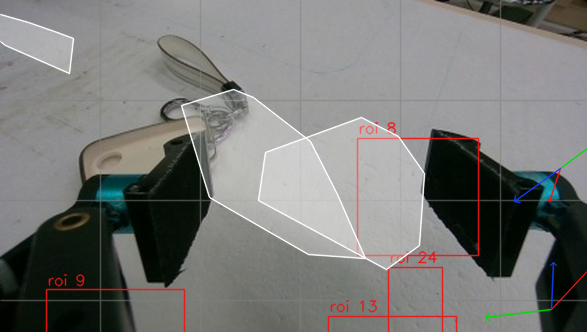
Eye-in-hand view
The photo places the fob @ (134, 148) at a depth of 16.5 cm.
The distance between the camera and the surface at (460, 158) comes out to 8.9 cm.
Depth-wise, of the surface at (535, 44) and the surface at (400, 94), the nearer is the surface at (400, 94).
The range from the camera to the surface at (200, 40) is 25.2 cm.
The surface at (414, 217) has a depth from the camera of 15.5 cm.
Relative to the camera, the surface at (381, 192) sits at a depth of 16.3 cm.
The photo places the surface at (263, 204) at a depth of 15.5 cm.
